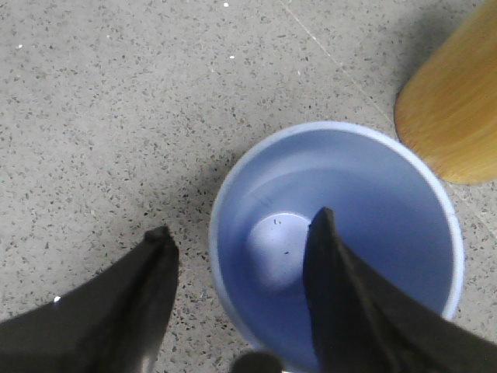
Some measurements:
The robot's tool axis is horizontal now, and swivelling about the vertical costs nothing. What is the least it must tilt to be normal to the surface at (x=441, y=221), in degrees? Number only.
16
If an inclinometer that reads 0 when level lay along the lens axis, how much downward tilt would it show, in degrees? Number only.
77
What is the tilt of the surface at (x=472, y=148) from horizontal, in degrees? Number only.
89
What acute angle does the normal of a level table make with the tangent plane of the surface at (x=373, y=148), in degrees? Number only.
12
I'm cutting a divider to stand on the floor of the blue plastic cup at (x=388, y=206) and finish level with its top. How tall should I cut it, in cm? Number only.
10.5
